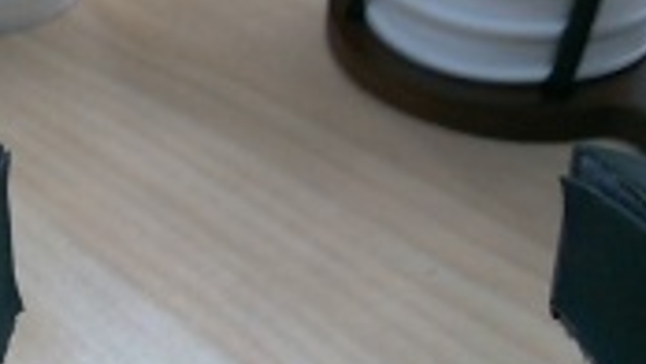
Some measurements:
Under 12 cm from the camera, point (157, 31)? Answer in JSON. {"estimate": false}
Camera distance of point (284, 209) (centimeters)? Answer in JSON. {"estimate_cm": 20.3}
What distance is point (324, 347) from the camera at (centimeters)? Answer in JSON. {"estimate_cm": 17.3}
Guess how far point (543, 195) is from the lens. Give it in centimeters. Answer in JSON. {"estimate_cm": 21.2}
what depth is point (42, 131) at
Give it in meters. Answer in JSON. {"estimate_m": 0.222}
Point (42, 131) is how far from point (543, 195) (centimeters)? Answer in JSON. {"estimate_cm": 13.6}
